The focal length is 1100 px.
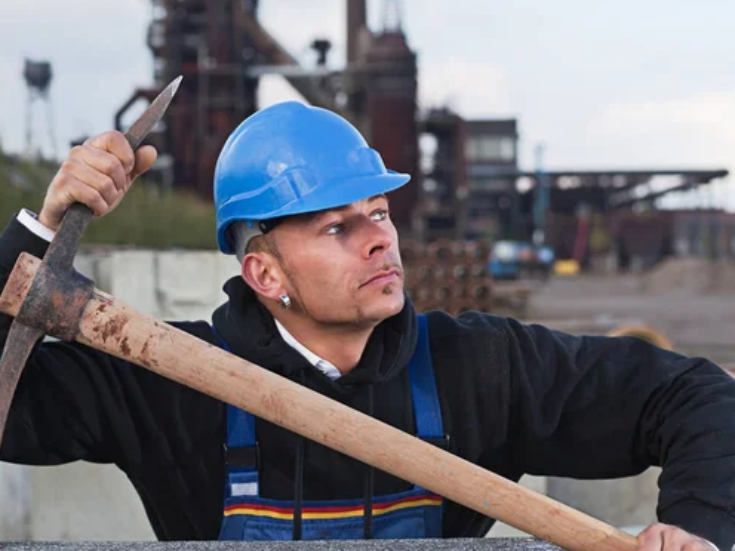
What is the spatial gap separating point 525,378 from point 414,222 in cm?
2100

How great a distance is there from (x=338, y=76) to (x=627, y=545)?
70.2ft

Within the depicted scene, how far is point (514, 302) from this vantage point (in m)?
17.3

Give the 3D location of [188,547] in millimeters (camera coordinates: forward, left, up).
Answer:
(1703, 277, -422)

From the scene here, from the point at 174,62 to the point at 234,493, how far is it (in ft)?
73.3

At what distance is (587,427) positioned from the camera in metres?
2.35

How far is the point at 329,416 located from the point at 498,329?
56cm

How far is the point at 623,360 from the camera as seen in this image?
236 centimetres

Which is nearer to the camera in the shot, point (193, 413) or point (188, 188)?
point (193, 413)

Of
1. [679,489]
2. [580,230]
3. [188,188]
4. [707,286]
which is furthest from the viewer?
[580,230]

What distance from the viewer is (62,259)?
1.95m

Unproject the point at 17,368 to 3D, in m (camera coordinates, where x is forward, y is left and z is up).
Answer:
(1.97, 0.63, -0.17)

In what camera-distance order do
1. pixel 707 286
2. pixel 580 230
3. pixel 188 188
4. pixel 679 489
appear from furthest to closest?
pixel 580 230, pixel 707 286, pixel 188 188, pixel 679 489

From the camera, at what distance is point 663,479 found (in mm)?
2139

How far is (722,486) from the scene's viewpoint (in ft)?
6.75

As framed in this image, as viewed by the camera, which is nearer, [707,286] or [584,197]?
[707,286]

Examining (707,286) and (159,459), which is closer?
(159,459)

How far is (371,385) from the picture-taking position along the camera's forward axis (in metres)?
2.25

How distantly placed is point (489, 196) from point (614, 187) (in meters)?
5.29

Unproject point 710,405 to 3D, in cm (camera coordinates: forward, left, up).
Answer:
(218, -67, -25)

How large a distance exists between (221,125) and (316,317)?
69.9ft

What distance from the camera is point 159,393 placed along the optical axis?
2.29 m

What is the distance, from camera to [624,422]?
7.63ft
